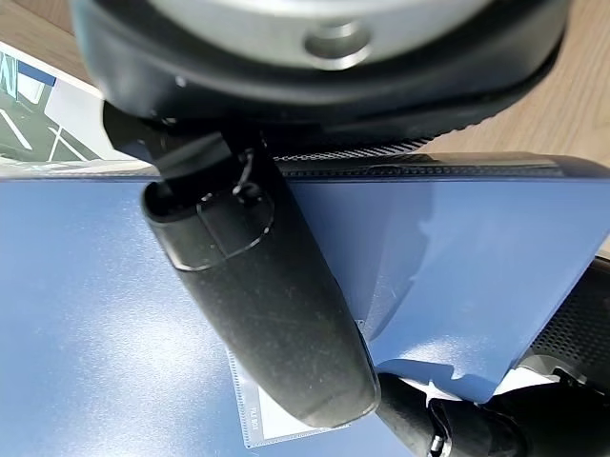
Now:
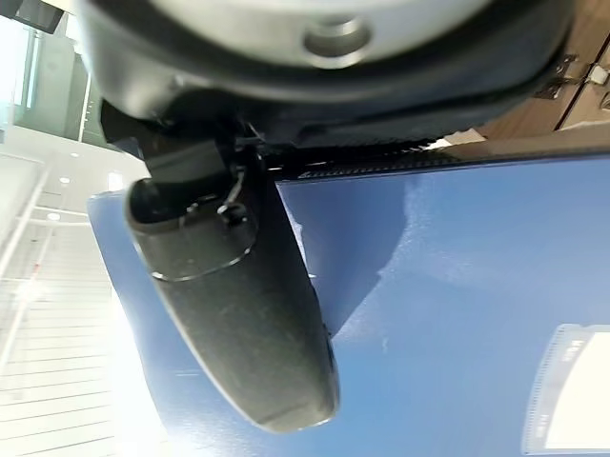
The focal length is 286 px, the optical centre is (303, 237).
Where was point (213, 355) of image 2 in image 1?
moved
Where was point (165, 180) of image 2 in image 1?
on the gripper
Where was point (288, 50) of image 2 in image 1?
moved
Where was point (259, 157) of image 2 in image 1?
on the gripper
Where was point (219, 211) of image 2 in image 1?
moved
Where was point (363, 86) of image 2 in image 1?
on the gripper
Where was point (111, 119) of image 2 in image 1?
on the gripper
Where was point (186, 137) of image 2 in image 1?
on the gripper
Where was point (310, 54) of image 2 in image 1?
moved
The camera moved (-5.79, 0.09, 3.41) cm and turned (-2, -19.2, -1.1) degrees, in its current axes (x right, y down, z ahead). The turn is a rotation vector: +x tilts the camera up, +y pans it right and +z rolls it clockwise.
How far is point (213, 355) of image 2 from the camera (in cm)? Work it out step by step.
Match in image 1: it moved, so can't triangulate
Depth ≈ 7.4 cm
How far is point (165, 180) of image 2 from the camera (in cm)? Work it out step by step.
Match in image 1: it moves with the camera, so can't triangulate
Depth ≈ 6.2 cm
